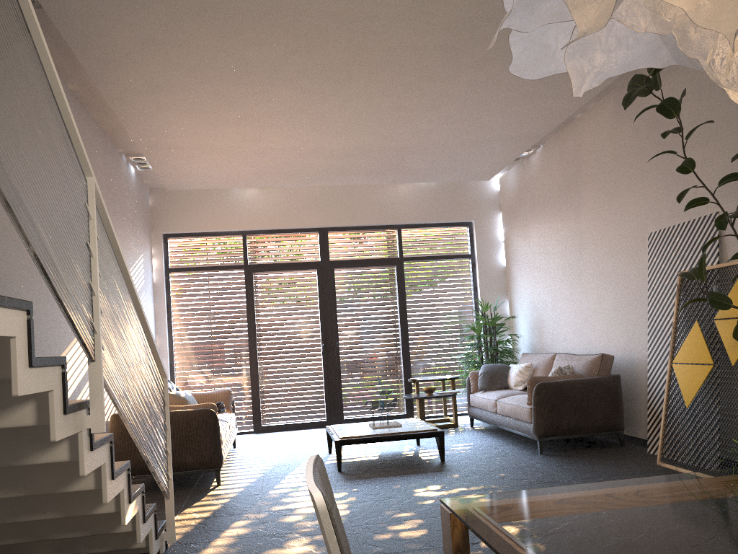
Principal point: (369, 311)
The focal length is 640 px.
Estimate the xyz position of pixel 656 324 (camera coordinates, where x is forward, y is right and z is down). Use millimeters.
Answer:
(5784, 2603, 116)

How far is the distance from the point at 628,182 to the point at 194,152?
4.61 metres

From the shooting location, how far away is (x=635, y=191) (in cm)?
615

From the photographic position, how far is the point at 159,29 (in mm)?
4402

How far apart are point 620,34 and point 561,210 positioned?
262 inches

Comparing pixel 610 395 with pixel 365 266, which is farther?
pixel 365 266

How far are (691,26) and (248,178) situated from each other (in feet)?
24.6

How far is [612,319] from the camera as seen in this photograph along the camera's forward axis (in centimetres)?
671

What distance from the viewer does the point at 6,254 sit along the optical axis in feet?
13.1

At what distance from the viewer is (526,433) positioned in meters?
6.36

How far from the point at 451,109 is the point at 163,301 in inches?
192

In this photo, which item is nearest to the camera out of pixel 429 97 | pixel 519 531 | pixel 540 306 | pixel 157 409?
pixel 519 531

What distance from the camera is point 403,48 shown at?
4.94 m

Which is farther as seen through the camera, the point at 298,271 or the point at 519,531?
the point at 298,271

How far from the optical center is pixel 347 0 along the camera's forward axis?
13.8ft

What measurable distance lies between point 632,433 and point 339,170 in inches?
184

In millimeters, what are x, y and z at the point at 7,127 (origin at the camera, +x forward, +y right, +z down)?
(1722, -975, -498)

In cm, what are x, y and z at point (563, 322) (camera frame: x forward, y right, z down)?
(785, 239, 13)

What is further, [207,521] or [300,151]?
[300,151]

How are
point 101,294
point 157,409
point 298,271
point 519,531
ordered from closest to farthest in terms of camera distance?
point 519,531, point 101,294, point 157,409, point 298,271

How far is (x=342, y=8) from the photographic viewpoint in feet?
14.1

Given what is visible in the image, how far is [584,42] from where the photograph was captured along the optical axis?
127 centimetres

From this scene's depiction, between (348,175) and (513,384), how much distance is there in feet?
11.4
